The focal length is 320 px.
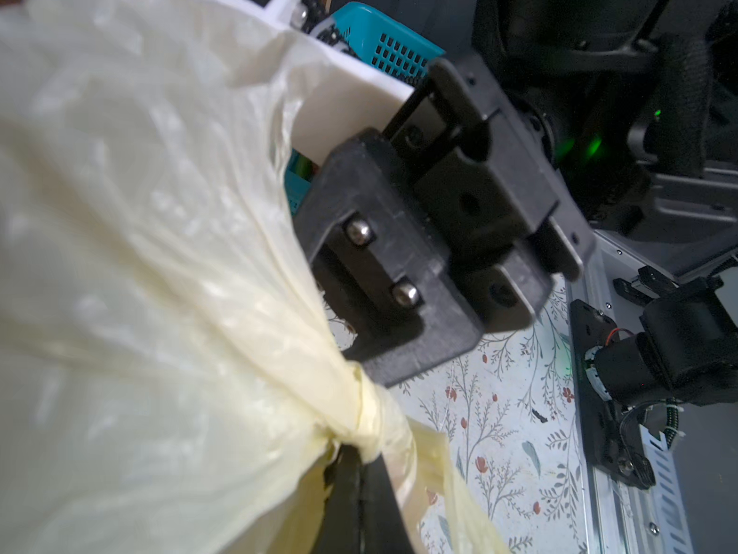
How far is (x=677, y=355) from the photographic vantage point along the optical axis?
0.953ft

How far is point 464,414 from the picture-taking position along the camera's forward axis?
29.4cm

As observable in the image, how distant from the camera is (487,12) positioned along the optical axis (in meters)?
0.104

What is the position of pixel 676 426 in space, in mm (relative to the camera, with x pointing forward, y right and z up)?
(394, 371, -169)

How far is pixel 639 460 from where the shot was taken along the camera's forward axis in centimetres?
32.8

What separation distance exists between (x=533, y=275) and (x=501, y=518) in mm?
262

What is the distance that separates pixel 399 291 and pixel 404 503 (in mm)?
66

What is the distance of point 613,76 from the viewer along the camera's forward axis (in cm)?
11.0

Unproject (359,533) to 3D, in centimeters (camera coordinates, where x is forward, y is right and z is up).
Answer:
(6.4, -0.2, -4.9)

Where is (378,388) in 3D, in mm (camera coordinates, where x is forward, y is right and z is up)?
(88, 3, -29)

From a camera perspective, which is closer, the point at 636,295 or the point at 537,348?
the point at 537,348

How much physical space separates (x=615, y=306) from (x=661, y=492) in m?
0.231

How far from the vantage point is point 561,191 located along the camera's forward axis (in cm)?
8.5

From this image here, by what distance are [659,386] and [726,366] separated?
0.211 ft

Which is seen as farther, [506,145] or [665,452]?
[665,452]

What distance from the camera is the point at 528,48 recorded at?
0.101 m

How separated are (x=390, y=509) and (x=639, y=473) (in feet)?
1.265

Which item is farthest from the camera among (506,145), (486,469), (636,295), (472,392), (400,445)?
(636,295)

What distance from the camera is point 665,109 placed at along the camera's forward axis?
108 millimetres

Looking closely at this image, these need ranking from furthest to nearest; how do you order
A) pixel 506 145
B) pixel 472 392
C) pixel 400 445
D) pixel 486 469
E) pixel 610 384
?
pixel 610 384, pixel 472 392, pixel 486 469, pixel 400 445, pixel 506 145

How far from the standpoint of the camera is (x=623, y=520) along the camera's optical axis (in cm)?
30.6

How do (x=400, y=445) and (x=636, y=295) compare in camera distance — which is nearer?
(x=400, y=445)
